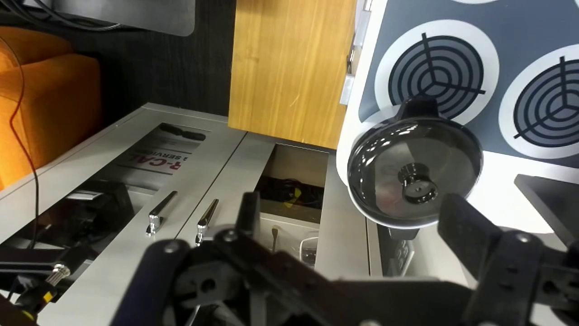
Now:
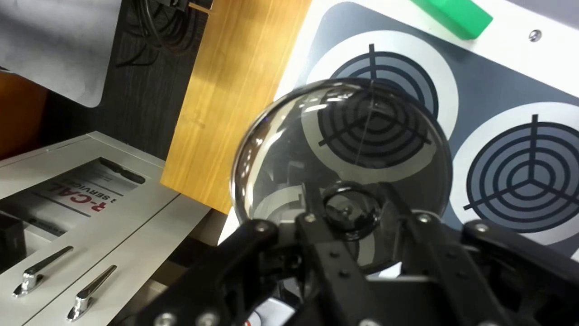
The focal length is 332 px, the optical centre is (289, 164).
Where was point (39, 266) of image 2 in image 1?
[158, 209]
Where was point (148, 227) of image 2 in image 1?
[228, 169]
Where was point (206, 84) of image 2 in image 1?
[252, 16]
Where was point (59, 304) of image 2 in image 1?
[185, 234]
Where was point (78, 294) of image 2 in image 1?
[198, 223]
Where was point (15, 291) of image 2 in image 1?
[147, 231]
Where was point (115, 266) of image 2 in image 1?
[217, 199]
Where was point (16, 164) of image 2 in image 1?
[98, 141]
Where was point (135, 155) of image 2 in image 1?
[189, 116]
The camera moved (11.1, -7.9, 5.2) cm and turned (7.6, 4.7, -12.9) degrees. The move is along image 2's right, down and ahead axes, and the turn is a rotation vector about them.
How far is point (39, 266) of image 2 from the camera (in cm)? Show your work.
Match in image 1: (158, 209)
Lens distortion: small
With the camera's turn undone = (158, 209) rotated by (-7.6, -4.7, 12.9) degrees = (110, 221)
Disparity in x = 110 - 39 = 71 px
Pixels from centre = 110 - 289 = -179 px
Depth = (focal length × move right - pixels from centre × move ahead) / disparity = (332 × 11.1 - (-179) × 5.2) / 71 = (3685.2 - (-930.8)) / 71 = 4616 / 71 = 65.0 cm
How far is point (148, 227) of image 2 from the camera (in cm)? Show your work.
Match in image 1: (228, 169)
Lens distortion: small
With the camera's turn undone = (228, 169) rotated by (-7.6, -4.7, 12.9) degrees = (194, 196)
Disparity in x = 194 - 148 = 46 px
Pixels from centre = 194 - 289 = -95 px
Depth = (focal length × move right - pixels from centre × move ahead) / disparity = (332 × 11.1 - (-95) × 5.2) / 46 = (3685.2 - (-494)) / 46 = 4179.2 / 46 = 90.9 cm
